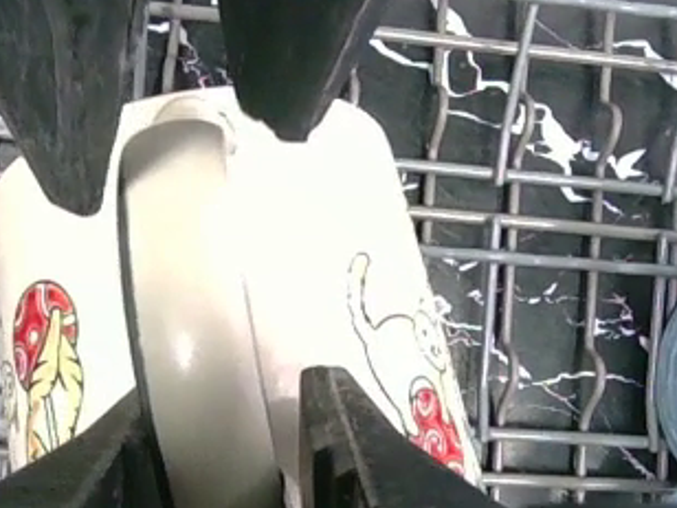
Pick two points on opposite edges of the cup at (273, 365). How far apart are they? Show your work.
Real span: about 9.1 cm
Edges: (9, 441), (438, 318)
Apparent span = sqrt((438 - 9)^2 + (441 - 318)^2) = 446 px
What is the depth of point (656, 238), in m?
0.29
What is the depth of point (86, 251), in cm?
16.7
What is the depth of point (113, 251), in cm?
16.4
